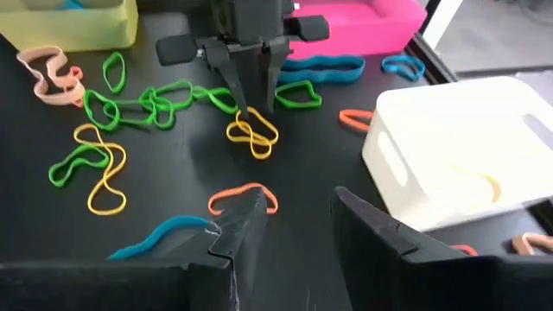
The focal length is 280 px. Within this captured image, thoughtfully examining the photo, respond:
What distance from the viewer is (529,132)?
0.322 m

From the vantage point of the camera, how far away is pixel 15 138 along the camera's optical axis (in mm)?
336

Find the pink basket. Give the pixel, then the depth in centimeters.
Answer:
(363,27), 42.5 centimeters

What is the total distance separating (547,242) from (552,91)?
2.181 metres

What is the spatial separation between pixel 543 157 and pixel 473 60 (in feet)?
6.799

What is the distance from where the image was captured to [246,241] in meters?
0.070

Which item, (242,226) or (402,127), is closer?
(242,226)

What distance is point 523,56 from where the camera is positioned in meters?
1.998

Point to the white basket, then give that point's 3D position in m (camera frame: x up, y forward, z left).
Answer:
(458, 147), at (0.009, 0.357, -0.235)

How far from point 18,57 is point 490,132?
2.145 ft

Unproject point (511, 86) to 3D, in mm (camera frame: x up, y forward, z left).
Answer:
(79, 326, -277)

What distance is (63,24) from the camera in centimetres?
40.1

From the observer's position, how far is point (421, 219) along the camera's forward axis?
0.272 meters

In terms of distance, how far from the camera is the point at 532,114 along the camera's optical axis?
1.048 feet

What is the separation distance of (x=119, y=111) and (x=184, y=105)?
0.085 meters

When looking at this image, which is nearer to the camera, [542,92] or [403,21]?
[403,21]

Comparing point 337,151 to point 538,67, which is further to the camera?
point 538,67

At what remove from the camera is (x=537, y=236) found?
29.4 centimetres

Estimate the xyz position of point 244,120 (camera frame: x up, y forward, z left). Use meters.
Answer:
(0.045, 0.376, 0.042)
